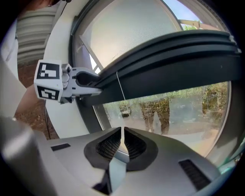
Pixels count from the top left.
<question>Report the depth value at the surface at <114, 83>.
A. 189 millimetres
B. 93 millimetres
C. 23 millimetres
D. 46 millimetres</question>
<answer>A</answer>
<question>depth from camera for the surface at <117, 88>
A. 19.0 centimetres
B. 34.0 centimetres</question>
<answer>A</answer>
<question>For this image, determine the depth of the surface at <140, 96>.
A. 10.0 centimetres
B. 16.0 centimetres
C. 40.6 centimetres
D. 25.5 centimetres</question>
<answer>B</answer>
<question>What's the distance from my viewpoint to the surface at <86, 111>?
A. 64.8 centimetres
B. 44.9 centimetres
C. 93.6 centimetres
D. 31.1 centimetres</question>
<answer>B</answer>
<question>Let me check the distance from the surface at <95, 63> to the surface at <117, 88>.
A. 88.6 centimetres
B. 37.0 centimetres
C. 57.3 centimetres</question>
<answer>C</answer>
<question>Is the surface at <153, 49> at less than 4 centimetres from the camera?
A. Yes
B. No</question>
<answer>B</answer>
